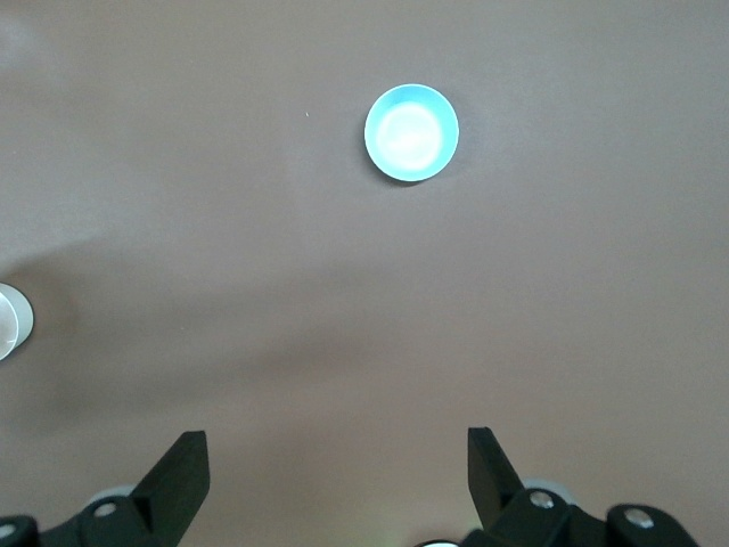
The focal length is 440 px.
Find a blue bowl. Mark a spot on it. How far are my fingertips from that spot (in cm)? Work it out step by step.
Where the fingertips would meet: pixel (338, 435), depth ≈ 16.4 cm
Blue bowl: pixel (411, 125), depth ≈ 59.6 cm
Forward = object depth - fingertip depth = 59.6 - 16.4 = 43.2 cm
Right of the fingertips ≈ 7.1 cm
Down from the fingertips ≈ -26.2 cm
Total distance = sqrt(forward^2 + right^2 + down^2) = sqrt(43.2^2 + 7.1^2 + (-26.2)^2) = 51.0 cm
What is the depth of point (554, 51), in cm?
57.8
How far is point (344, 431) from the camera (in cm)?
66.9
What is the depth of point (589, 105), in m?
0.588
